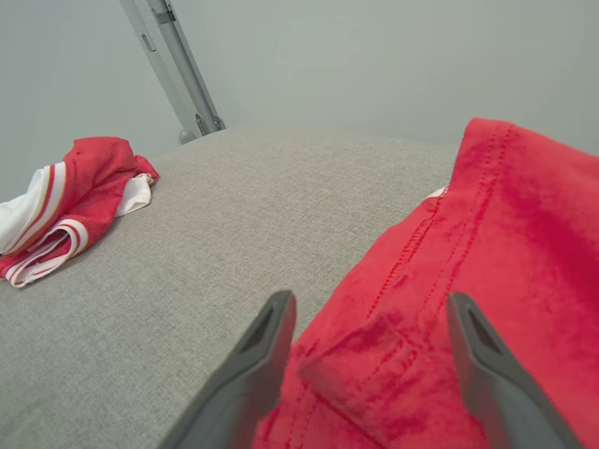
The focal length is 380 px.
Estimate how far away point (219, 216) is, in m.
0.313
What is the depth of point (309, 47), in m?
0.723
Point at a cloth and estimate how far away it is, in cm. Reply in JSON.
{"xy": [88, 189], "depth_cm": 33.9}
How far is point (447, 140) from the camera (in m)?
0.658
